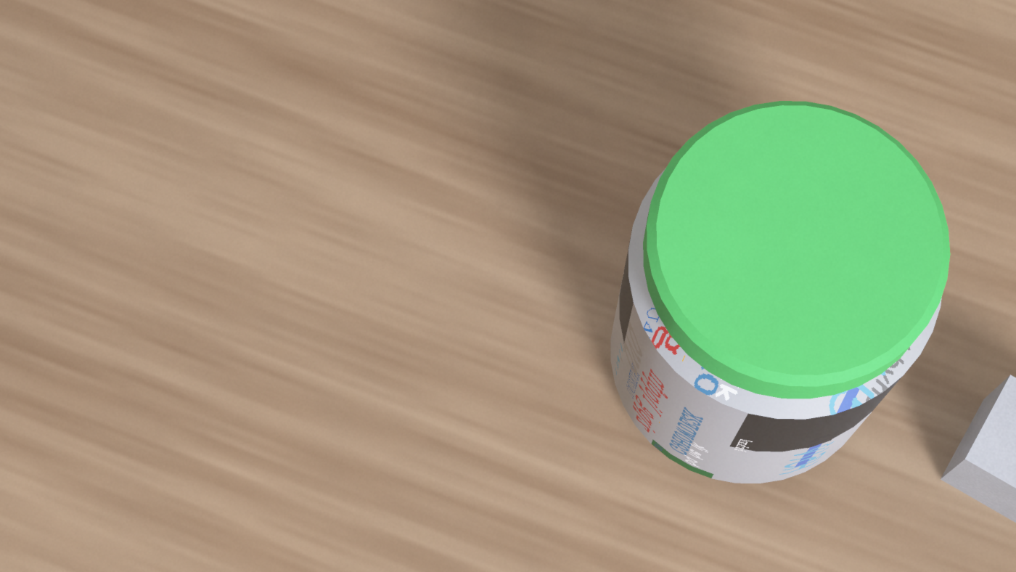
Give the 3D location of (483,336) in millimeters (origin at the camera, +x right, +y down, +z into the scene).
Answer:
(-7, 14, 468)

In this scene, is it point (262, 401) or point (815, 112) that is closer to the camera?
point (815, 112)

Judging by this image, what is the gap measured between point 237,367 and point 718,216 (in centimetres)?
15.8

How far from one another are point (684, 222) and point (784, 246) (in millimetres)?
22

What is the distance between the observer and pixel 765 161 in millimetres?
376

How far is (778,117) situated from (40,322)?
217 mm

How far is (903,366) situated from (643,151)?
129 mm

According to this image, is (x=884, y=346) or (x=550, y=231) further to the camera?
(x=550, y=231)

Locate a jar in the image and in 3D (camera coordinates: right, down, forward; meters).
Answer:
(776, 289), at (0.058, 0.001, 0.367)

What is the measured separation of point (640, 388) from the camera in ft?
1.39

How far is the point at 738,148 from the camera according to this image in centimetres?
37.7

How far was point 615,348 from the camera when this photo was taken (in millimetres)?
443

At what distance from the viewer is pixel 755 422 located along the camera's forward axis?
386mm

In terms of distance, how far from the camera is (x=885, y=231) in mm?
371

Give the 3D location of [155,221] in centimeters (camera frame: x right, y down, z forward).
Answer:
(-10.0, -1.8, 47.9)

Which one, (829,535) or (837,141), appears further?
(829,535)

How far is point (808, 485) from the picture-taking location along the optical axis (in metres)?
0.46

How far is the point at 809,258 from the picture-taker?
369 millimetres
